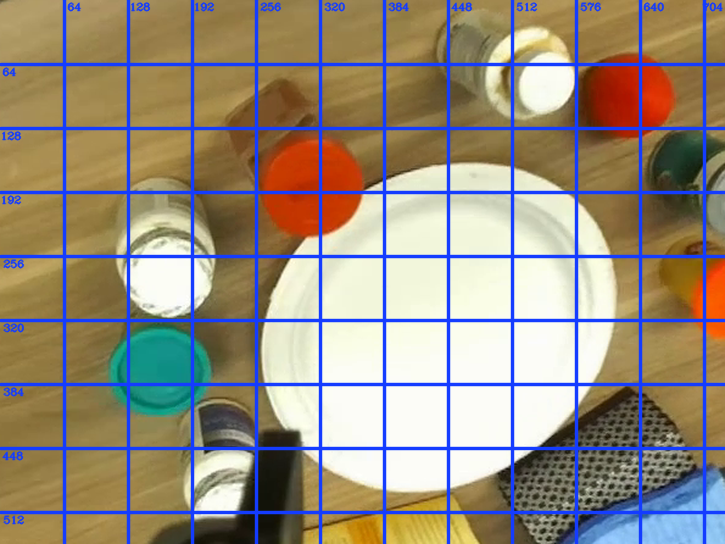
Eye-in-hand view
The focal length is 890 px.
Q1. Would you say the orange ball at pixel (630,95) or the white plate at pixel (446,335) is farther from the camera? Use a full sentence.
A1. Checking the orange ball at pixel (630,95) against the white plate at pixel (446,335), the farther from the camera turns out to be the white plate.

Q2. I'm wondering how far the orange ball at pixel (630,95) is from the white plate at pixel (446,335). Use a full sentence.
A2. The white plate at pixel (446,335) and the orange ball at pixel (630,95) are 6.9in apart.

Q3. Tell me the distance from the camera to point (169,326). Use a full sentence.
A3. As far as I can tell, point (169,326) is 17.7in from the camera.

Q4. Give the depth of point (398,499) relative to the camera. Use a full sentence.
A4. The estimated depth of point (398,499) from the camera is 23.3in.

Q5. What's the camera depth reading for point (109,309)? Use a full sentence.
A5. The distance between the camera and point (109,309) comes out to 19.6in.

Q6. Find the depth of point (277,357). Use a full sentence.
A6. The depth of point (277,357) is 20.0in.

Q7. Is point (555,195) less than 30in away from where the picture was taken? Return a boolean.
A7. true

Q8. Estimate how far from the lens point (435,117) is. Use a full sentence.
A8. Point (435,117) is at a depth of 19.5in.

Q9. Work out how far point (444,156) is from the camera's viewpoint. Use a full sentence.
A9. Seen from the camera, point (444,156) lies at a depth of 19.8in.

